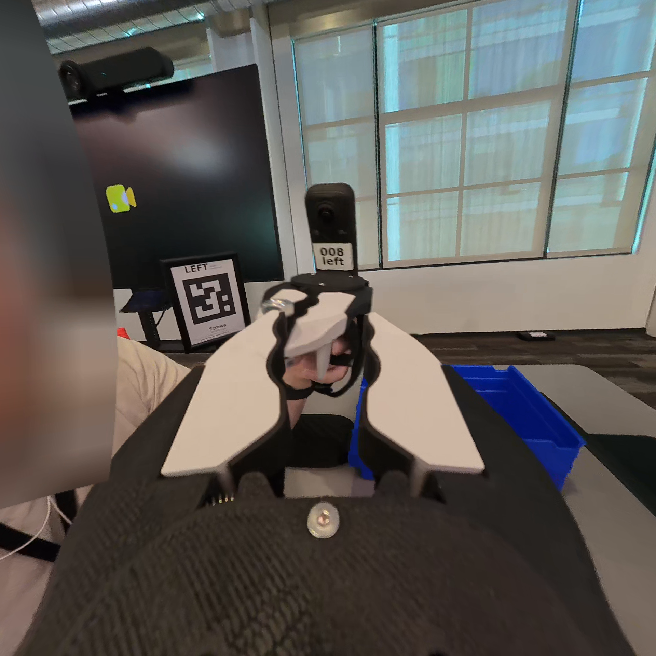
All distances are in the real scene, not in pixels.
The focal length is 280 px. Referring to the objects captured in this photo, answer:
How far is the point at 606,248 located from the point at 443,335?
161.7 centimetres

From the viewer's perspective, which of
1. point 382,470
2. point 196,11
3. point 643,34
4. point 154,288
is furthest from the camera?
point 643,34

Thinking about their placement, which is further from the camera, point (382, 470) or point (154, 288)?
point (154, 288)

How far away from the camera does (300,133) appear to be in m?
2.623

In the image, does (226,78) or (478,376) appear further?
(226,78)

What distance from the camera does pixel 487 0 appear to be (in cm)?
219.0

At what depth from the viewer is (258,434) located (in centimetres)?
7.0

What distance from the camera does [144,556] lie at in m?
0.046

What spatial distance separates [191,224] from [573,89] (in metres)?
3.195

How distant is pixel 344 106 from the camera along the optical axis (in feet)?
8.398

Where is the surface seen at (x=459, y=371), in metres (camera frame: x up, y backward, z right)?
(-0.085, -0.541, 0.258)

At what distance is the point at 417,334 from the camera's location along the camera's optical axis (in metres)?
3.015

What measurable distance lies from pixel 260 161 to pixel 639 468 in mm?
1592

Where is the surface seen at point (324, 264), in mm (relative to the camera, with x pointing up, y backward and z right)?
(66, -289, -4)

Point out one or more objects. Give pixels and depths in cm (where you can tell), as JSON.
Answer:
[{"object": "blurred nut", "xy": [275, 305]}, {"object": "blue bin", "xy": [515, 408], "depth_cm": 49.9}]

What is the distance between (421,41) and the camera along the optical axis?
2331mm

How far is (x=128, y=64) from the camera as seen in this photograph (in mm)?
1219

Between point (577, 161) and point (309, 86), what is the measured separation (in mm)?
2485
